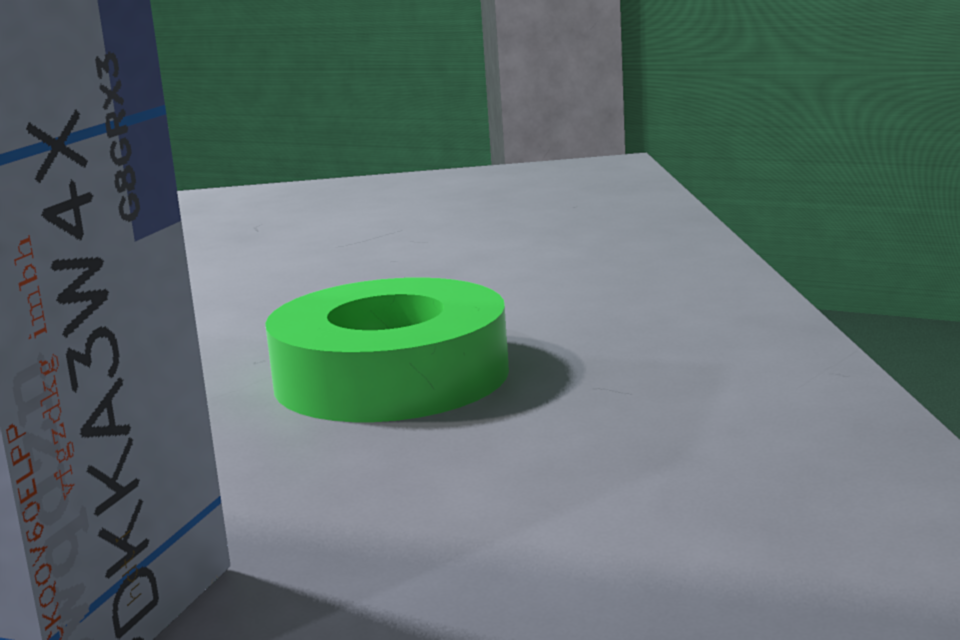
1. Find the distance between the spot at (63,484) and the spot at (216,412). I need it in inches. No need to be exact. Tell me briefly.
That's roughly 5 in.
2. Depth difference? the spot at (394,160) vs. the spot at (216,412). I need it in inches. No need to be exact. Tell me briefly.
Something like 115 in.
3. What distance separates the spot at (30,197) from the camera in inches? No need to be exact. Tell me briefly.
Approximately 8 in.
4. Less than 4.3 in between the lens and the spot at (63,484)? Reply YES or NO.
NO
